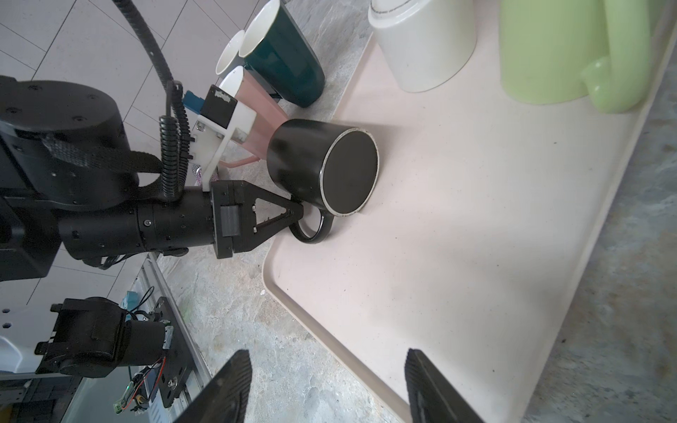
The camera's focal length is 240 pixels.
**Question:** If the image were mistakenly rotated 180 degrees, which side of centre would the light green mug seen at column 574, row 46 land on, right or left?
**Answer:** Left.

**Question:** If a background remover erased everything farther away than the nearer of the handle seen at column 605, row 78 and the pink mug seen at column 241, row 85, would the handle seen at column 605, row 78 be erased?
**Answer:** No.

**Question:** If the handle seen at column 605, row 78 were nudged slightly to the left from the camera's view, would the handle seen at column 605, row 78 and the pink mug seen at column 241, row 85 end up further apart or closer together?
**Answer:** Closer together.

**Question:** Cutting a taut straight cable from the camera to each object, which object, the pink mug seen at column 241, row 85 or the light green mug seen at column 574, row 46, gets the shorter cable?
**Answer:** The light green mug.

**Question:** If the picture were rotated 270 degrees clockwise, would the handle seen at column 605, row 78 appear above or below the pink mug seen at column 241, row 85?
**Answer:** Above.

